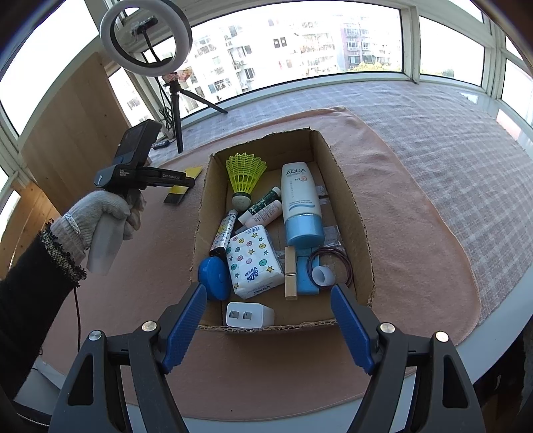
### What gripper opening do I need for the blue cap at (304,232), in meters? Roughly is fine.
0.04m

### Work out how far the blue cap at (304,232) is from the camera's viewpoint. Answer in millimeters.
219mm

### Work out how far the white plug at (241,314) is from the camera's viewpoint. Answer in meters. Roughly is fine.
0.18m

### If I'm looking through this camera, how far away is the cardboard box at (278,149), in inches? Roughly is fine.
12in

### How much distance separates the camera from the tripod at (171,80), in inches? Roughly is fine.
14in

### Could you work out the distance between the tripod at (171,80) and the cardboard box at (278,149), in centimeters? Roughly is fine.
36cm

